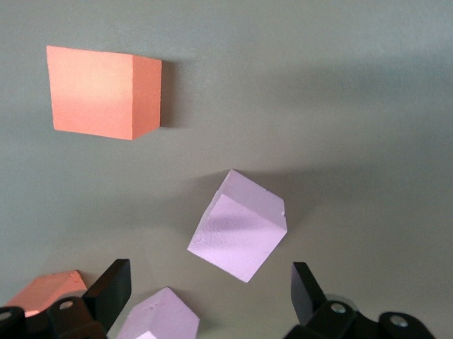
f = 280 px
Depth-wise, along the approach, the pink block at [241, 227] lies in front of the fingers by 5.2 centimetres.
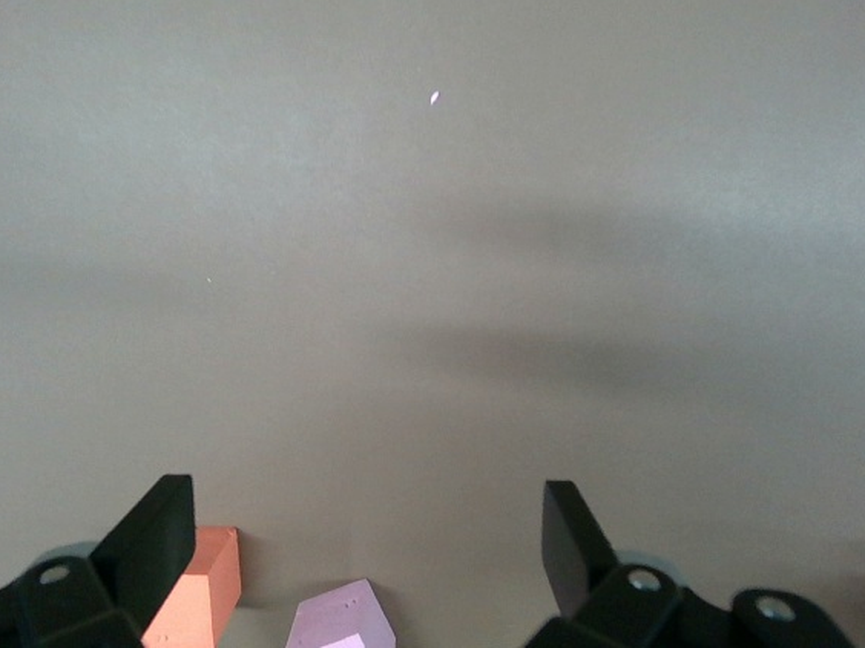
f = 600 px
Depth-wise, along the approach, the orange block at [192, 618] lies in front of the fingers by 23.4 centimetres.
